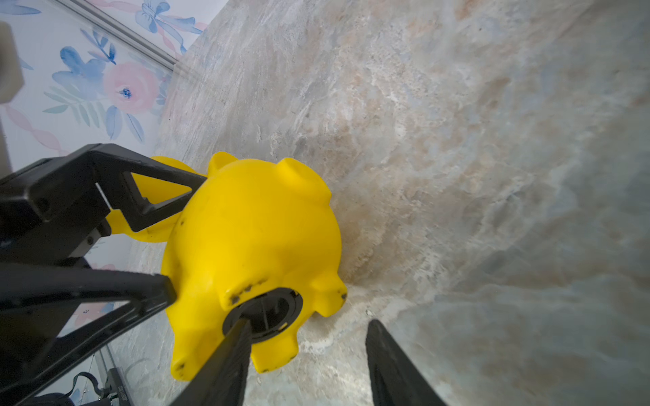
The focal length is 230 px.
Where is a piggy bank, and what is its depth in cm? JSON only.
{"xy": [251, 260], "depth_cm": 9.9}
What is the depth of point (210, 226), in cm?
10.5
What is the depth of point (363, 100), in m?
0.187
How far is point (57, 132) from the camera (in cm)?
54.9
